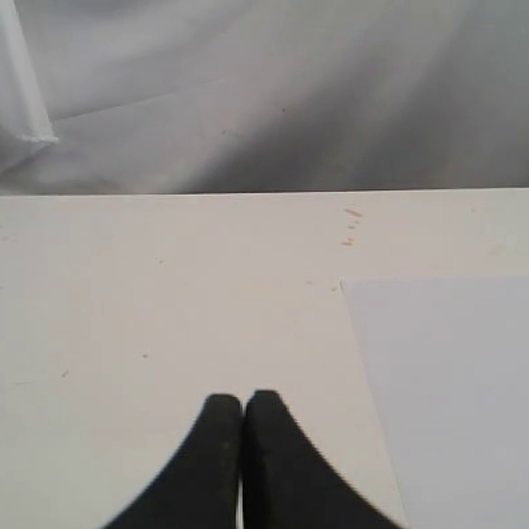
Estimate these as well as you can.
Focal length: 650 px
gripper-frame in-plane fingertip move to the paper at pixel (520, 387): right 18.5 cm / down 14.1 cm
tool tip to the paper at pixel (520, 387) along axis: 28.5 cm
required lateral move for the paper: right
